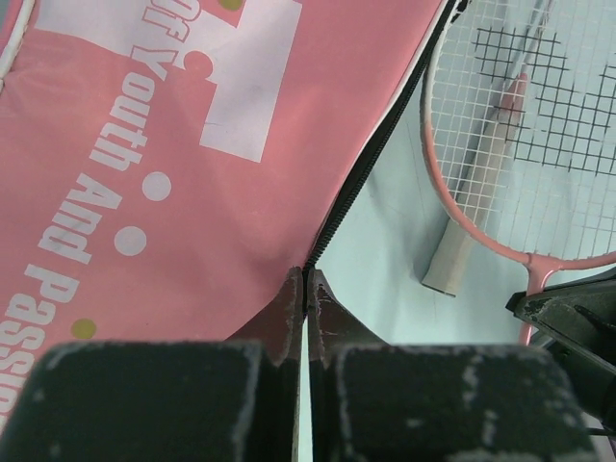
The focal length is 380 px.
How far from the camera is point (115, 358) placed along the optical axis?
3.4cm

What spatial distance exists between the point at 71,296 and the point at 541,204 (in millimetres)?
428

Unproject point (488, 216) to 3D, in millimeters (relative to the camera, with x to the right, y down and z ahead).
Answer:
(166, -17, 350)

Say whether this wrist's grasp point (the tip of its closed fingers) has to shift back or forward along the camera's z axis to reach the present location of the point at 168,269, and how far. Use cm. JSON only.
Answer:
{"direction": "forward", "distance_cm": 2.3}

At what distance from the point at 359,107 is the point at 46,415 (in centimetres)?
15.4

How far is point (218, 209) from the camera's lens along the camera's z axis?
0.168 metres

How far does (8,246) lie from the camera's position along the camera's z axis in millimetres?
160

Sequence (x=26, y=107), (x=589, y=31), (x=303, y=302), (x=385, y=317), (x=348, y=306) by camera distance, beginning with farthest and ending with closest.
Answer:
(x=589, y=31)
(x=385, y=317)
(x=348, y=306)
(x=26, y=107)
(x=303, y=302)

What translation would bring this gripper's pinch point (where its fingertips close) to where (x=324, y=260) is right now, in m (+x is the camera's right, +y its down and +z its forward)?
(0.012, 0.001, 0.123)

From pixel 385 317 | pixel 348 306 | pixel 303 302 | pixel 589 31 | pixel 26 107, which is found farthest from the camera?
pixel 589 31

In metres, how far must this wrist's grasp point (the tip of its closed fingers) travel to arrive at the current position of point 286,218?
0.030

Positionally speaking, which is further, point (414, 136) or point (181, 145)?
point (414, 136)

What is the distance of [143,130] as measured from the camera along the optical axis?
16.4 centimetres

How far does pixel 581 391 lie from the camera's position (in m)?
0.427

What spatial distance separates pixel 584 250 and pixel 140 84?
52.6cm

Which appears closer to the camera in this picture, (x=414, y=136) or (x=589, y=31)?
(x=414, y=136)

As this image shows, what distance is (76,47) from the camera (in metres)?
0.158

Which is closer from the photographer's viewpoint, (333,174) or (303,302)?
(303,302)

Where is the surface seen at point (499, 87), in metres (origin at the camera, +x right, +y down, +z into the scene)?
(0.168, -0.131, 0.333)

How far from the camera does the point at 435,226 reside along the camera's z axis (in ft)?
1.065

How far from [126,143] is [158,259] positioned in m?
0.053

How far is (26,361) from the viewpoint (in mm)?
165

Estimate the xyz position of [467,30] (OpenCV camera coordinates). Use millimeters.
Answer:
(127, -166, 303)

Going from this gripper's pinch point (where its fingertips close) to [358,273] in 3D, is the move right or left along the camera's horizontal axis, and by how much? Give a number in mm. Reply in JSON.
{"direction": "right", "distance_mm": 38}

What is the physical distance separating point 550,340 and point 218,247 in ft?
1.506

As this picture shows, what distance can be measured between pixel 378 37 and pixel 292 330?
13.5 cm

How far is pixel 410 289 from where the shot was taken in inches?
12.73
